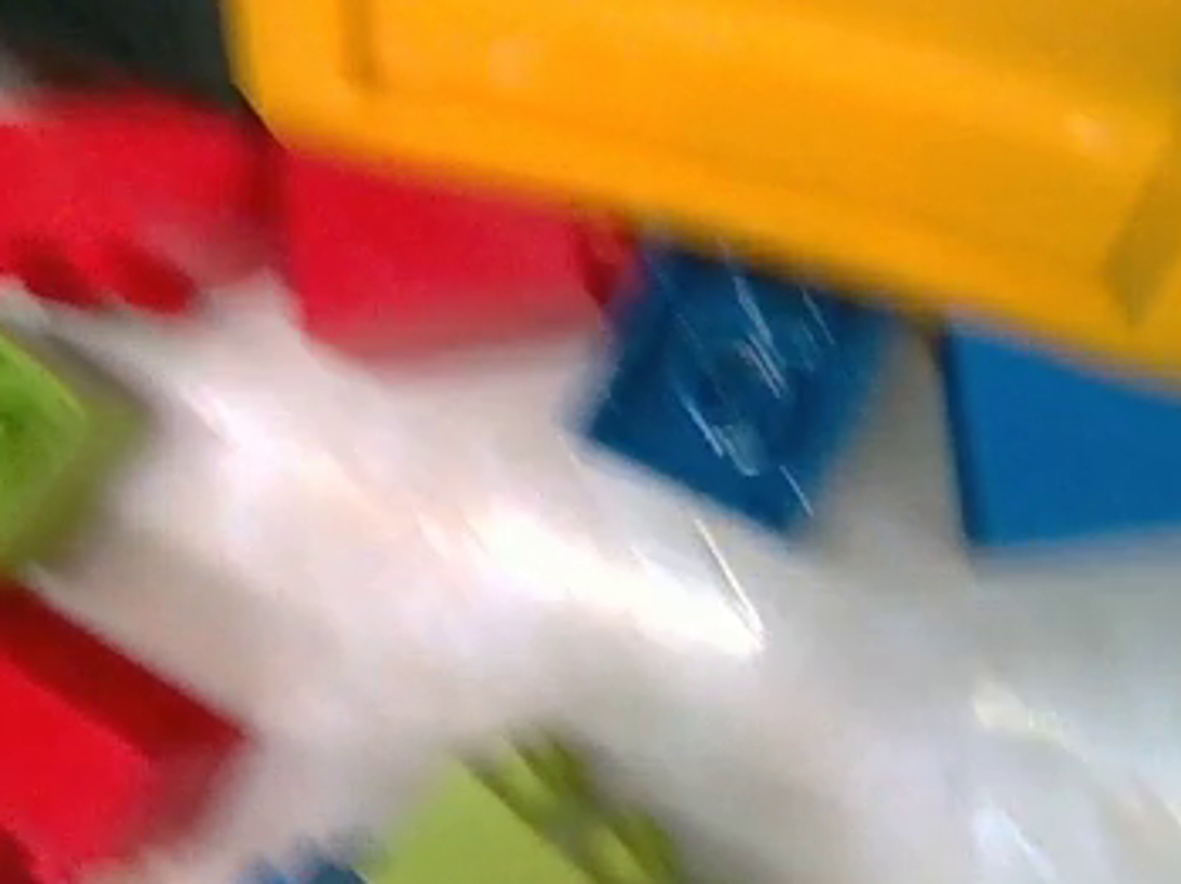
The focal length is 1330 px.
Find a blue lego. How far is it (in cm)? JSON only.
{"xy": [740, 376], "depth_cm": 16.7}
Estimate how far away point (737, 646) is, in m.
0.18
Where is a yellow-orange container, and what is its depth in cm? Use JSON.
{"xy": [1040, 5], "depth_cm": 17.3}
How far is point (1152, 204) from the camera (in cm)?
13.0
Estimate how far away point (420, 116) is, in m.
0.15
